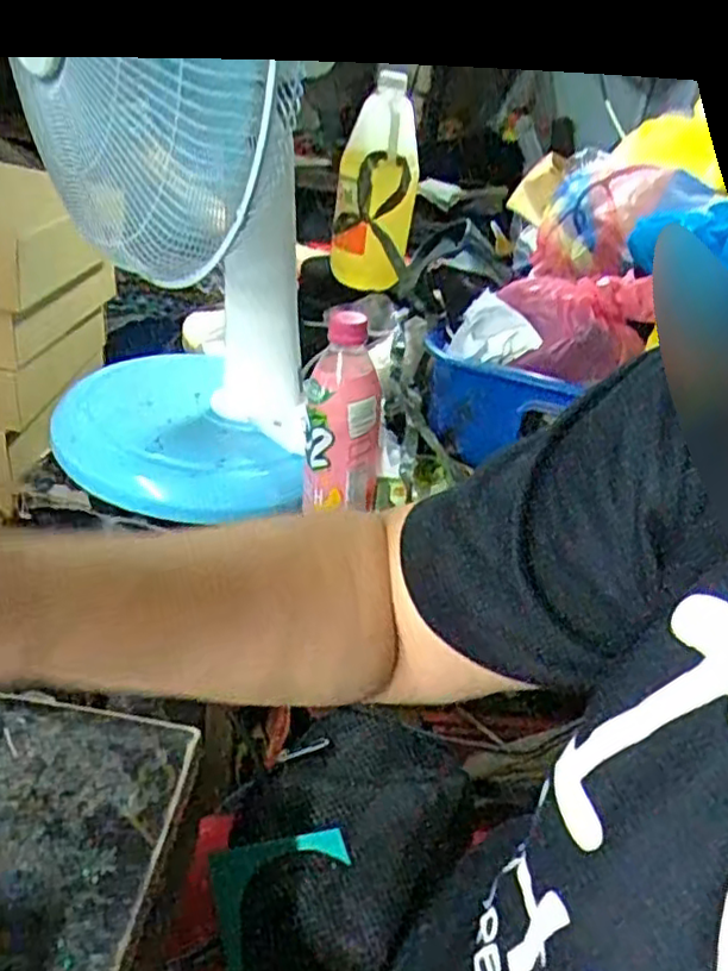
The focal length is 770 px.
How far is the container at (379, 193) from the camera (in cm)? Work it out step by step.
Edges: (391, 69), (365, 291)
Physical size ≈ 25.1 cm
Size in the image = sqrt((391 - 365)^2 + (291 - 69)^2) = 224 px
Distance = focal length * physical size / size in the image = 770 * 25.1 / 224 = 86.3 cm
